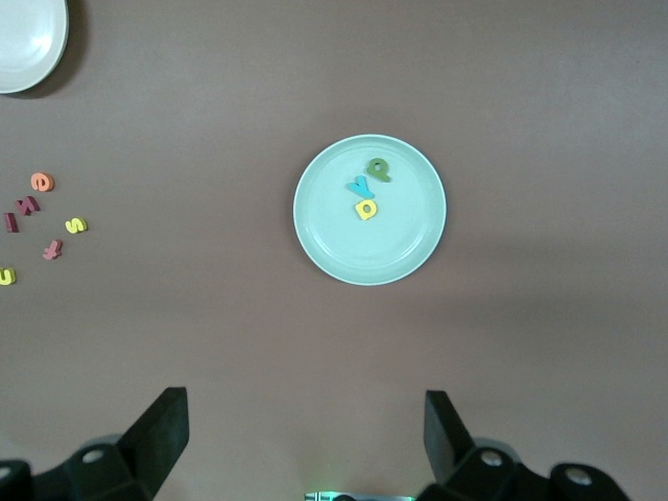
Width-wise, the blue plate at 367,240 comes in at 20.0 centimeters.
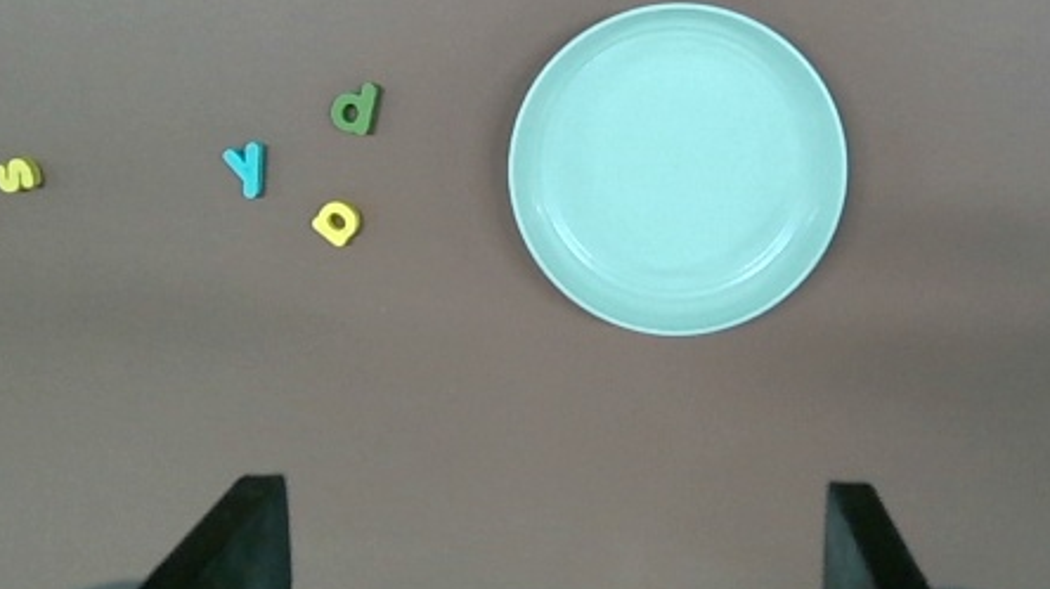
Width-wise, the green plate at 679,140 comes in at 19.8 centimeters.
